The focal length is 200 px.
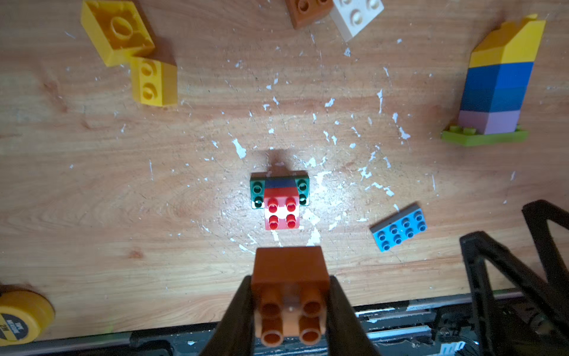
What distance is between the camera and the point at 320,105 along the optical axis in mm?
200

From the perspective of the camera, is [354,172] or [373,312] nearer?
[354,172]

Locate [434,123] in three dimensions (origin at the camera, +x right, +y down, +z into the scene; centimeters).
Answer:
(16.0, -5.0, 21.7)

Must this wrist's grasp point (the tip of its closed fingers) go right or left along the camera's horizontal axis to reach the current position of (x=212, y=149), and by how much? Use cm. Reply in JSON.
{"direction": "left", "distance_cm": 7.8}

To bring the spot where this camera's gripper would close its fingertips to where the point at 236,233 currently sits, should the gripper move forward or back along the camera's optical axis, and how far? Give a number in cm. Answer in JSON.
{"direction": "forward", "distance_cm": 14.3}

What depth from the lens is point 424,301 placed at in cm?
30.7

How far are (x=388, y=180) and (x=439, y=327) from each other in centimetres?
26.6

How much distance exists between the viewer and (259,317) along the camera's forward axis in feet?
0.274

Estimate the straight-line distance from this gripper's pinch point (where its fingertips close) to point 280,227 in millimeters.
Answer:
103

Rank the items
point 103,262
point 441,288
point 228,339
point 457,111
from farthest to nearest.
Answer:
1. point 441,288
2. point 103,262
3. point 457,111
4. point 228,339

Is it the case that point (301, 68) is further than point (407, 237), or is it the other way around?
point (407, 237)

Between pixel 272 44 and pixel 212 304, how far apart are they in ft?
0.990

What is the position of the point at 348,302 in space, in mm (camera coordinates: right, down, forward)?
(23, 46, 76)

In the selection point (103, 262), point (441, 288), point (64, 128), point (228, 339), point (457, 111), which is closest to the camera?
point (228, 339)

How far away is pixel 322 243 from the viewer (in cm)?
25.3

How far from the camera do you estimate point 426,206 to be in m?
0.249

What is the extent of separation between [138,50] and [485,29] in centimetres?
31.8

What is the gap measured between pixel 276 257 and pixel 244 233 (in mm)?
158

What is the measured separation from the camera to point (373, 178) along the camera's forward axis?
0.231 meters

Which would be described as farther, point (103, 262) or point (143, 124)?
point (103, 262)

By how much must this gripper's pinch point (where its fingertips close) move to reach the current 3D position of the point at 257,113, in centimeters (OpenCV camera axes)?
(-3.0, -10.5, 10.3)

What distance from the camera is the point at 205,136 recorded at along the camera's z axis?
201 millimetres

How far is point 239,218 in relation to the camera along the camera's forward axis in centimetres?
23.2

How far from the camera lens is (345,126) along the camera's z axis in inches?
8.24

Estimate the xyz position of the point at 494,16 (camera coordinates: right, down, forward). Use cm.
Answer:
(19.8, -14.0, 18.9)

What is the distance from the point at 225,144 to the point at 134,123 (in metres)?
0.087

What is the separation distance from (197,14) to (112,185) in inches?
7.08
